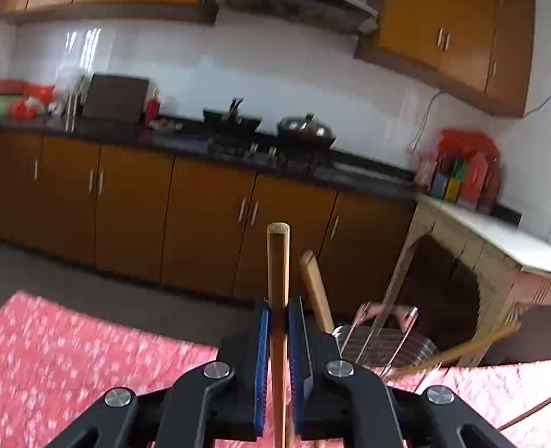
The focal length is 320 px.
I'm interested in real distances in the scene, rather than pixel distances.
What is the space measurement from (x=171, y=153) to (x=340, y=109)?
1.089 meters

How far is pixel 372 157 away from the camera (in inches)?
78.42

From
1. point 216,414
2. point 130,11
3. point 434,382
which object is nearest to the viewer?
point 216,414

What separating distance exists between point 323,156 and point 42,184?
1664 millimetres

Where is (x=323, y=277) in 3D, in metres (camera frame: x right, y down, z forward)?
(0.246, 0.273, 1.610)

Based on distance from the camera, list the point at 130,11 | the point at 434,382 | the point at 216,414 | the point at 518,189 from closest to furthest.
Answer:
1. the point at 216,414
2. the point at 434,382
3. the point at 130,11
4. the point at 518,189

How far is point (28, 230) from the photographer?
1.453 meters

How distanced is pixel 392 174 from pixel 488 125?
0.912 metres

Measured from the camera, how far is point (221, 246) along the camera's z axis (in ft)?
5.018

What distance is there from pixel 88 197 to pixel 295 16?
150.5cm

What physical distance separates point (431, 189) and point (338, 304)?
3.185 feet

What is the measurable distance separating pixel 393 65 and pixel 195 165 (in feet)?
4.242

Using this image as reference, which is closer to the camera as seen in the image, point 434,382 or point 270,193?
point 434,382

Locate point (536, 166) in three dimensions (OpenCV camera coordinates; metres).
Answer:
(1.565, -0.348, 1.433)

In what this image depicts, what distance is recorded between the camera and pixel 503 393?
0.455 m

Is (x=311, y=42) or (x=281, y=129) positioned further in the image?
(x=311, y=42)

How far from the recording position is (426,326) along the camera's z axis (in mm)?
1184

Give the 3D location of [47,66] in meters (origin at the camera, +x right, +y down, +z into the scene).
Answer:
(-1.639, -1.127, 1.661)

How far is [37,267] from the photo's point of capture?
1439 mm

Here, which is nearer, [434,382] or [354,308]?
[434,382]

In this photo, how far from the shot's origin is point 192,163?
1390 millimetres

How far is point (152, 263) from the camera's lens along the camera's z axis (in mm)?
1543

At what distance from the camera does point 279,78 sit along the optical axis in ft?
5.942
